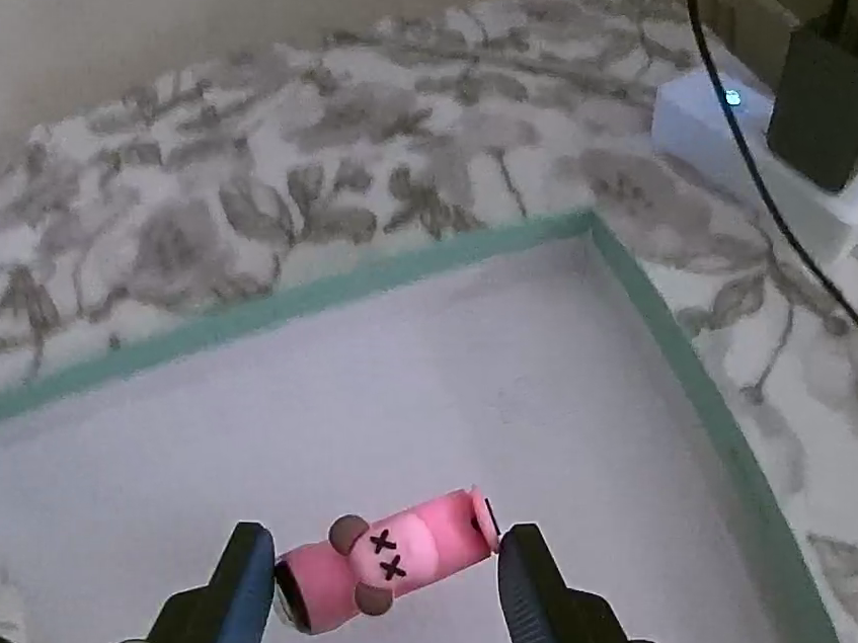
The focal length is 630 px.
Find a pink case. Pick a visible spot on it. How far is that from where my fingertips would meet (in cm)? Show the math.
Where the fingertips would meet: pixel (383, 546), depth ≈ 12.9 cm
Pink case: pixel (420, 545), depth ≈ 11.3 cm
Ahead = object depth - fingertip depth = 11.3 - 12.9 = -1.6 cm
Right of the fingertips ≈ 0.7 cm
Down from the fingertips ≈ -0.5 cm
Straight-line distance = √(ahead² + right² + down²) = √((-1.6)² + 0.7² + (-0.5)²) = 1.8 cm
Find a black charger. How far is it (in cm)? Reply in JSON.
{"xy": [843, 79], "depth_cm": 16.2}
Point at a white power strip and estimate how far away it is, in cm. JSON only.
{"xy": [691, 129], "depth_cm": 24.7}
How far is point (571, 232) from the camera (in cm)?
21.8
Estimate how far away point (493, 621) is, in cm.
17.0
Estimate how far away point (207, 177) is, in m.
0.315
